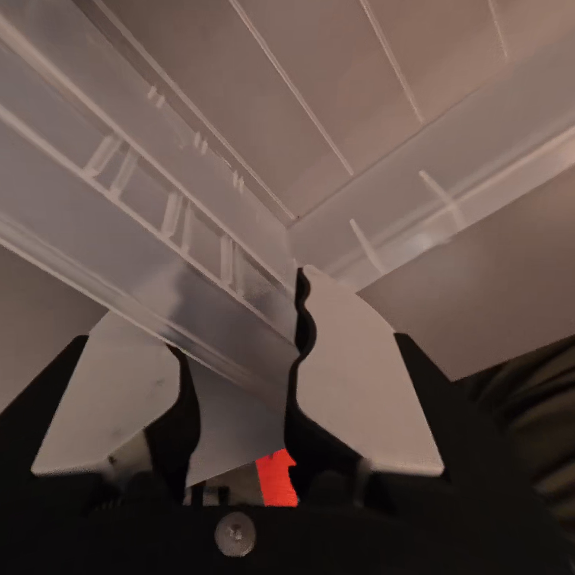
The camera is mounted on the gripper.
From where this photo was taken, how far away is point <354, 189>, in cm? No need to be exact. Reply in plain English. Relative to the camera, point <354, 189> sits at a depth of 17 centimeters.
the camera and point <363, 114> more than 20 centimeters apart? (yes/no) No
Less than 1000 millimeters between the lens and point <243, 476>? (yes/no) No
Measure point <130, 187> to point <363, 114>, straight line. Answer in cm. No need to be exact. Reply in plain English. The segment joining point <130, 187> and point <363, 114> has a length of 11 centimeters.
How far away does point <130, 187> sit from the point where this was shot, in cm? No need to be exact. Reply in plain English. Point <130, 187> sits 9 centimeters from the camera.
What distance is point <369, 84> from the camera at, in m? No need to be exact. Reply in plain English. The z-distance from the camera to point <369, 84> is 0.15 meters.
